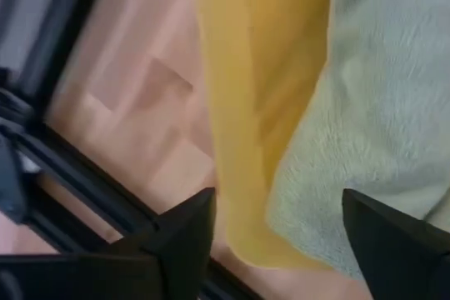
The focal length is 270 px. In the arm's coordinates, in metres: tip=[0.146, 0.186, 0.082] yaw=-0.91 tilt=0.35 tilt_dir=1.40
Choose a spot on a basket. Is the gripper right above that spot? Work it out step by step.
Basket: at (236, 125)
Spot straight below the gripper: (287, 186)
Error right in the picture ≈ -0.040 m
Error up in the picture ≈ 0.031 m
Picture right, in the arm's axes = (cos(yaw), sin(yaw)) = (cos(-0.91), sin(-0.91)) = (0.614, -0.790)
Picture up, in the arm's axes = (-sin(yaw), cos(yaw)) = (0.790, 0.614)
Move = error right · picture right + error up · picture up = -0.040 · (0.614, -0.790) + 0.031 · (0.790, 0.614) = (0.000, 0.051) m
New position = tip + move = (0.146, 0.186) + (0.000, 0.051) = (0.146, 0.237) m
Length of the move = √(0.000² + 0.051²) = 0.051 m
Lined up (within 0.02 m)? 0.051 ≥ 0.02, so no
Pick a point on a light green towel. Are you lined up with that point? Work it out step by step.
Light green towel: at (386, 125)
Spot straight below the gripper: (287, 186)
Error right in the picture ≈ 0.044 m
Error up in the picture ≈ 0.030 m
Picture right, in the arm's axes = (cos(yaw), sin(yaw)) = (cos(-0.91), sin(-0.91)) = (0.614, -0.790)
Picture up, in the arm's axes = (-sin(yaw), cos(yaw)) = (0.790, 0.614)
Move = error right · picture right + error up · picture up = 0.044 · (0.614, -0.790) + 0.030 · (0.790, 0.614) = (0.051, -0.016) m
New position = tip + move = (0.146, 0.186) + (0.051, -0.016) = (0.197, 0.170) m
Length of the move = √(0.051² + (-0.016)²) = 0.053 m
Lined up (within 0.02 m)? 0.053 ≥ 0.02, so no
